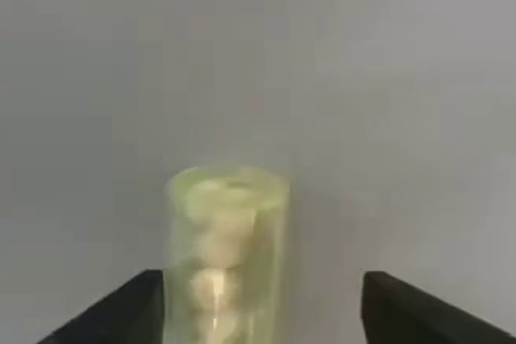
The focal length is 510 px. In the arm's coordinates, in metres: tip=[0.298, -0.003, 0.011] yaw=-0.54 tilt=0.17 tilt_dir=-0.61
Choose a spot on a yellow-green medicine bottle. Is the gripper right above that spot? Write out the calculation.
Yellow-green medicine bottle: at (222, 308)
Where the gripper would land: (255, 271)
Offset right in the image ≈ -0.008 m
Offset up in the image ≈ -0.008 m
Image right, in the arm's axes = (cos(yaw), sin(yaw)) = (cos(-0.54), sin(-0.54)) = (0.858, -0.514)
Image up, in the arm's axes = (-sin(yaw), cos(yaw)) = (0.514, 0.858)
Move = offset right × image right + offset up × image up = -0.008 × (0.858, -0.514) + (-0.008) × (0.514, 0.858) = (-0.011, -0.003) m
Target = tip + move = (0.298, -0.003) + (-0.011, -0.003) = (0.287, -0.006) m
Distance to move = √((-0.011)² + (-0.003)²) = 0.011 m
Lined up (within 0.02 m)? 0.011 < 0.02, so yes
